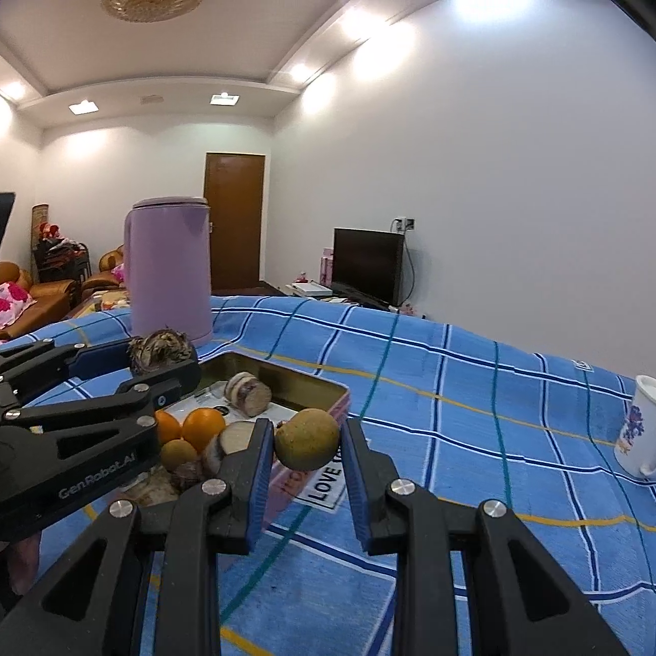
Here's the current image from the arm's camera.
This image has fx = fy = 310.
How wide does the small round yellow-green fruit at (307,440) measure?
Options: 1.3 cm | 5.3 cm | 2.7 cm | 10.5 cm
-> 2.7 cm
How far off is the lilac kettle at (167,260) from the small round yellow-green fruit at (307,440)?
Options: 37.9 cm | 78.2 cm | 8.9 cm | 18.3 cm
-> 37.9 cm
